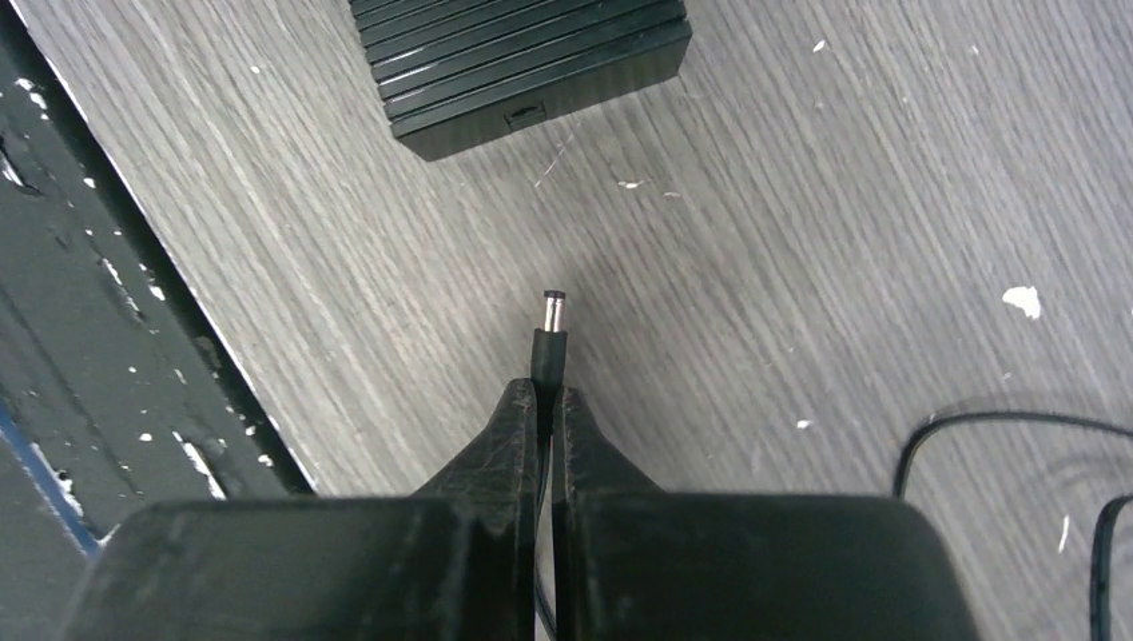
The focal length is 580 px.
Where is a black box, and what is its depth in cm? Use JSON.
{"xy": [489, 66], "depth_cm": 11.8}
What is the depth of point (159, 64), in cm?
14.6
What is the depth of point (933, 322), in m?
0.147
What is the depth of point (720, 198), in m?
0.145
